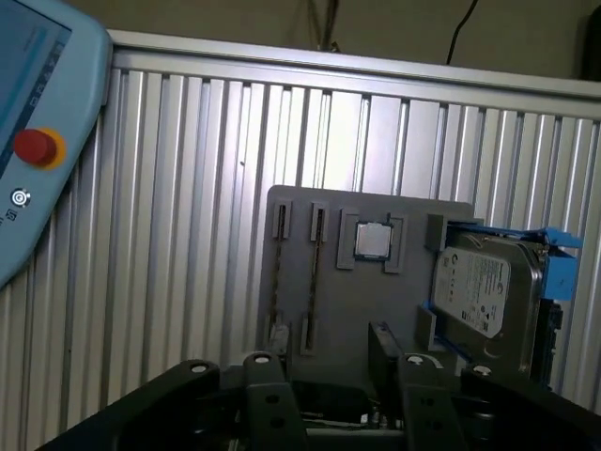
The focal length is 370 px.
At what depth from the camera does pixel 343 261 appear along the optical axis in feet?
1.182

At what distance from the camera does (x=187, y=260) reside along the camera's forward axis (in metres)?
0.373

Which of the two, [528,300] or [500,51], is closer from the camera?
[528,300]

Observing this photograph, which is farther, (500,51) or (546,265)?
(500,51)

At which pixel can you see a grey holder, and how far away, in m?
(366, 300), 0.372 m

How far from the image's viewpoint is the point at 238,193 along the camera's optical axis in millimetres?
371

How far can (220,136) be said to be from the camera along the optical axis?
0.366m

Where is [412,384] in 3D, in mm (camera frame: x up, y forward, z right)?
(-41, 97, 29)

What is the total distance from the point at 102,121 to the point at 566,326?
1.708 feet

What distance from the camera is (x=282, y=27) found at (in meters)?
0.879

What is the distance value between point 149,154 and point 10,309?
21.3 cm

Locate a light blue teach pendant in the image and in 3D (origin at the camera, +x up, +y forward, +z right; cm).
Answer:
(28, 140), at (7.5, 30.9, -23.0)

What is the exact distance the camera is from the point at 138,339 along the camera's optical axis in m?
0.376

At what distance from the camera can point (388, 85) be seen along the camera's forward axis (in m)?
0.365

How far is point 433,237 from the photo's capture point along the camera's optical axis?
35.2 centimetres

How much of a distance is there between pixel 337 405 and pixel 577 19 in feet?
4.074

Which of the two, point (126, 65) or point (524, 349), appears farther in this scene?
point (126, 65)

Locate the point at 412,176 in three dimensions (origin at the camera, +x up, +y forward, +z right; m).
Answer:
(0.054, 0.372, 0.112)

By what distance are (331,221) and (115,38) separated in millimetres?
270

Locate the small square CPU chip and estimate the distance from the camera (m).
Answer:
[372,242], 0.357 m

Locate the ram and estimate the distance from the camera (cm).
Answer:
[318, 274], 36.9 cm
